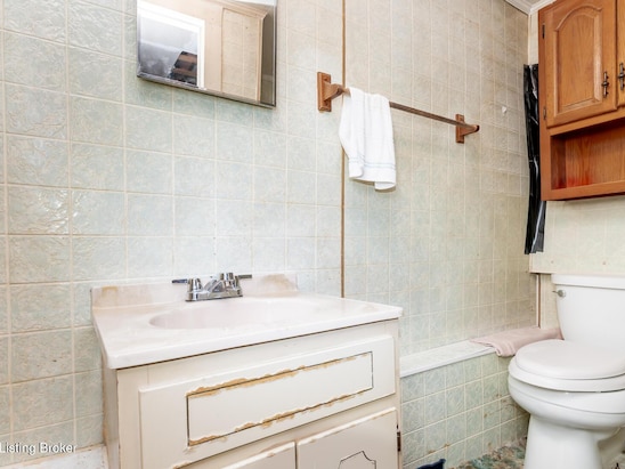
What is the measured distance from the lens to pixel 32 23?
89 cm

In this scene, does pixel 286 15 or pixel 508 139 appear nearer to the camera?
pixel 286 15

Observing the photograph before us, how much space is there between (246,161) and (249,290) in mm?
407

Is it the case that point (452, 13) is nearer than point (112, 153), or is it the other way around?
point (112, 153)

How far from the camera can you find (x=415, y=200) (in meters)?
1.59

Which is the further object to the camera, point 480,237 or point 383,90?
point 480,237

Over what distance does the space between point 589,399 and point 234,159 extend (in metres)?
1.34

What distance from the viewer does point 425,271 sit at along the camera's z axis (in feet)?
5.32

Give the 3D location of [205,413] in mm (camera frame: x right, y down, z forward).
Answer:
(-178, 299, 623)

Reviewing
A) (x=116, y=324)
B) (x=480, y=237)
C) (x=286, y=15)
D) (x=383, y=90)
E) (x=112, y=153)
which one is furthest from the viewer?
(x=480, y=237)

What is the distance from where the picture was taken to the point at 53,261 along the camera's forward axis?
0.91 meters

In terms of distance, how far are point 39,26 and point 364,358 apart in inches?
43.0

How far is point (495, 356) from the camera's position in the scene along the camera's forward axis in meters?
1.62

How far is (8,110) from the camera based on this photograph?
87 cm

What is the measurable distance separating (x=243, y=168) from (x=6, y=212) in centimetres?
60

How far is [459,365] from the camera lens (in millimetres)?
1493

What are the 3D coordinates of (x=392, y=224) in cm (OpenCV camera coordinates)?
(33, -4, 153)

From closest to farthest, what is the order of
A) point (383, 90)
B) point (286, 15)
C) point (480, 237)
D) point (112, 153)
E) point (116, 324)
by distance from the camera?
point (116, 324)
point (112, 153)
point (286, 15)
point (383, 90)
point (480, 237)

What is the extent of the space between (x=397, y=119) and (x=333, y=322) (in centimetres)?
106

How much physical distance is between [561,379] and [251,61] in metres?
1.41

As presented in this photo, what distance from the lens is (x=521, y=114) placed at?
2.02 meters

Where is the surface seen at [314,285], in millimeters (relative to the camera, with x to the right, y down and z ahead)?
(7, 183, 1319)

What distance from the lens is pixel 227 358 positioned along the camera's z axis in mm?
654
